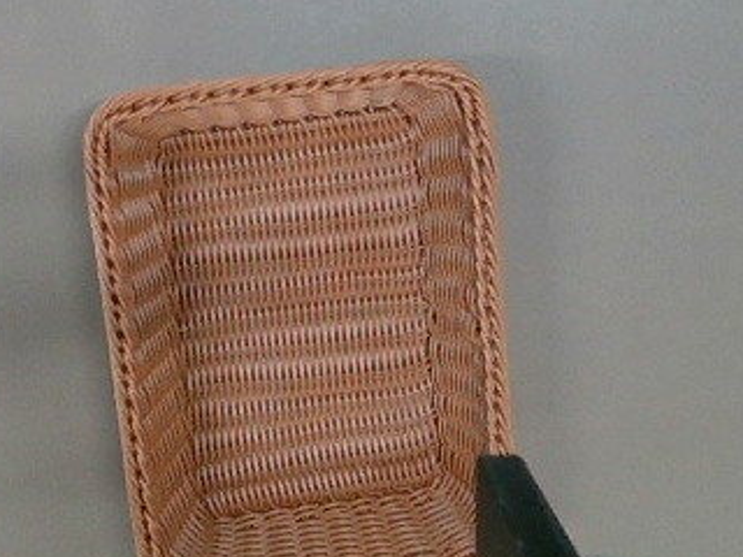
To be in line with the reddish-brown basket at 296,235, the fingertips should slide 0.030 m to the right.
Only counting the approach direction, the reddish-brown basket at 296,235 is forward of the fingertip plane by 0.432 m.
